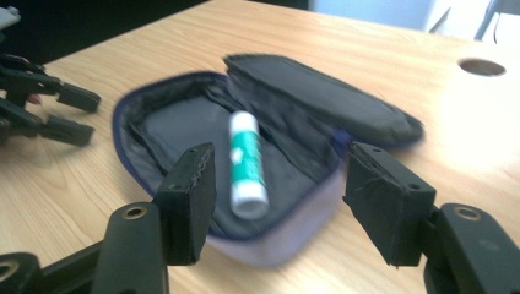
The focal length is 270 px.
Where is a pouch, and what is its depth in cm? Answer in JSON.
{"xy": [166, 129], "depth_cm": 26.9}
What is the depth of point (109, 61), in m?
0.423
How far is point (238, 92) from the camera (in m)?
0.296
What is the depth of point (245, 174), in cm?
19.5
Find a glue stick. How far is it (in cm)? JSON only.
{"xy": [247, 163], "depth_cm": 20.2}
